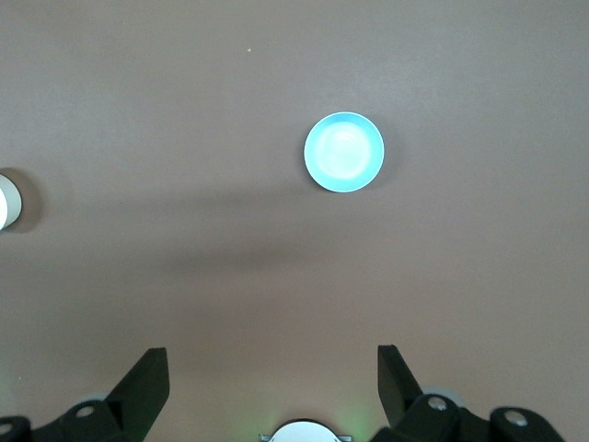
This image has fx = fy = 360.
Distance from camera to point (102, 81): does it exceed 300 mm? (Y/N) Y
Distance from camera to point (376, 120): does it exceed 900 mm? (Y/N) N
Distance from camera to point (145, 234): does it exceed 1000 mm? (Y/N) N
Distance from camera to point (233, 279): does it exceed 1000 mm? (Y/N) N
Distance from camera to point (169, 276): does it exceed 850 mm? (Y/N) N
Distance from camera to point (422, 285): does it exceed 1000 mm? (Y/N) N
